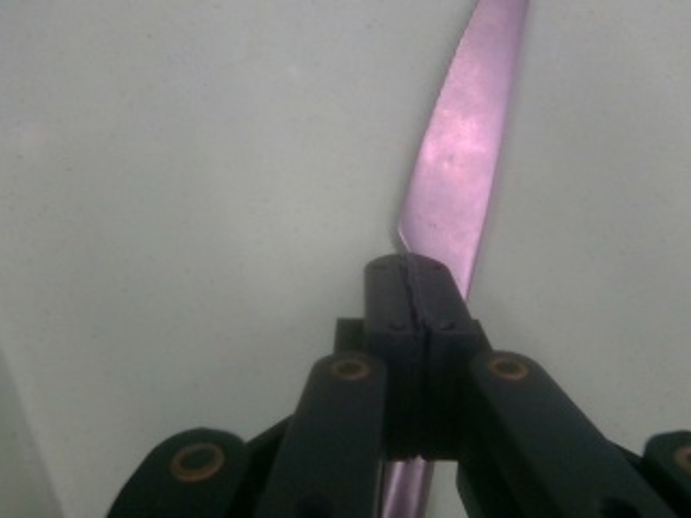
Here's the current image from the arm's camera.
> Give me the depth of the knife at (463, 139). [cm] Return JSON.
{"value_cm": 12.1}
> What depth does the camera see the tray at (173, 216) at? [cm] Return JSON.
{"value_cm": 12.0}
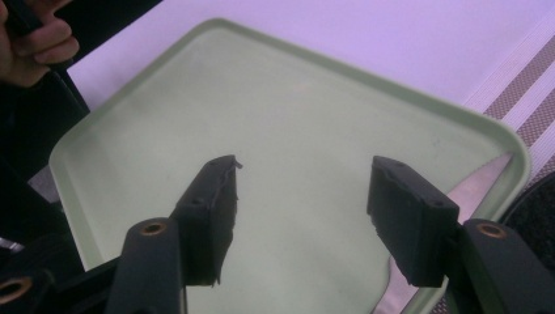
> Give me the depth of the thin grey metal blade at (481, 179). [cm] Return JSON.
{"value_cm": 16.7}
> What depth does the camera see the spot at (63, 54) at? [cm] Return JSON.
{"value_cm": 27.3}
